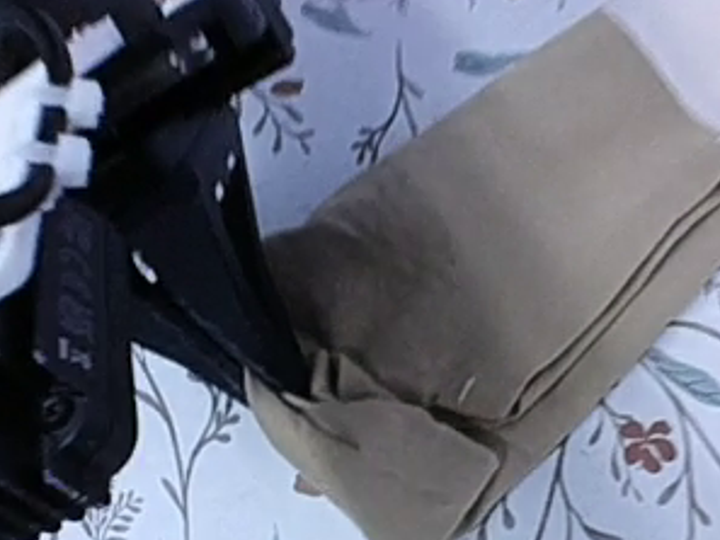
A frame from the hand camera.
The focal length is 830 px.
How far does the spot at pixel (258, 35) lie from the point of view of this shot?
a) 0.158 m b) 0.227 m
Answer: a)
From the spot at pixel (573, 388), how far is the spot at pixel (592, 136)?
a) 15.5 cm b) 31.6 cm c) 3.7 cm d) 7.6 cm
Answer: d)
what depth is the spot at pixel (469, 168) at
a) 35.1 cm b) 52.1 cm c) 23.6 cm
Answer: c)
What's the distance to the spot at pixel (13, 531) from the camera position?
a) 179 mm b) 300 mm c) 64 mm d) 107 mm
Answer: d)
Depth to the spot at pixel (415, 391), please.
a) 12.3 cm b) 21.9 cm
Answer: b)
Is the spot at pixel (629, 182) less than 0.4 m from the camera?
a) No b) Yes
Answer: b)
